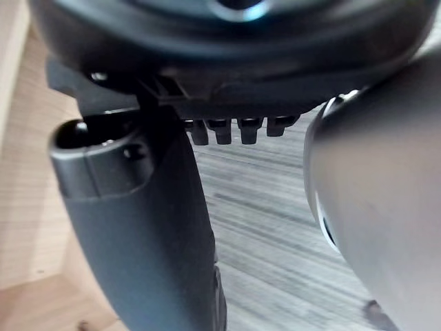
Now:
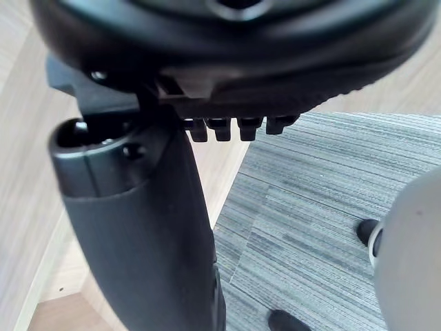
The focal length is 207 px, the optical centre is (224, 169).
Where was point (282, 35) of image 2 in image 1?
on the gripper
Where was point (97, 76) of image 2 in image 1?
on the gripper
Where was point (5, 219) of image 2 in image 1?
out of view
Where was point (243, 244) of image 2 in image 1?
hidden
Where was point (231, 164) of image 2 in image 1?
hidden
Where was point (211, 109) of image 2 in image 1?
on the gripper
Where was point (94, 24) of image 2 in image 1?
on the gripper
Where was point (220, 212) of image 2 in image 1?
hidden
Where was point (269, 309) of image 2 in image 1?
hidden
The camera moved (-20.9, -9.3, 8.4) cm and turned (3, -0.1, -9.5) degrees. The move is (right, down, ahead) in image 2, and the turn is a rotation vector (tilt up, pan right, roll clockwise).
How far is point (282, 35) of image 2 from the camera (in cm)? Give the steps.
Match in image 1: it moves with the camera, so can't triangulate
Depth ≈ 4.0 cm
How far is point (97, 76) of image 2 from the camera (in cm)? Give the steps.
Match in image 1: it moves with the camera, so can't triangulate
Depth ≈ 4.7 cm
